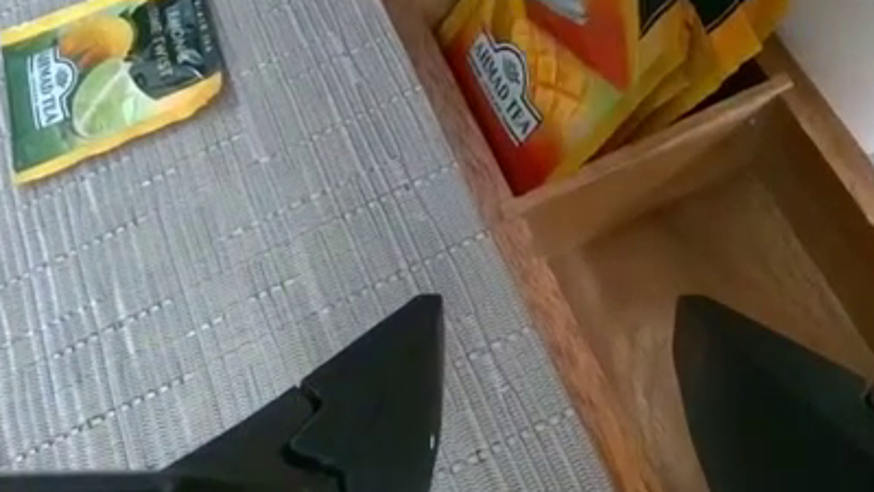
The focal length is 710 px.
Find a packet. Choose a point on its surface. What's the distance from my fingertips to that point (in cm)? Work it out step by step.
Where the fingertips would meet: pixel (575, 319), depth ≈ 10.9 cm
Packet: pixel (114, 64), depth ≈ 24.2 cm
Forward = object depth - fingertip depth = 24.2 - 10.9 = 13.3 cm
Right of the fingertips ≈ -14.6 cm
Down from the fingertips ≈ -6.5 cm
Straight-line distance = √(forward² + right² + down²) = √(13.3² + (-14.6)² + (-6.5)²) = 20.8 cm
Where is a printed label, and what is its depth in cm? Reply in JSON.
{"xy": [494, 57], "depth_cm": 17.6}
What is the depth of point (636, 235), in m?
0.19
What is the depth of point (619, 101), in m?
0.16
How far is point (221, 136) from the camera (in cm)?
23.0
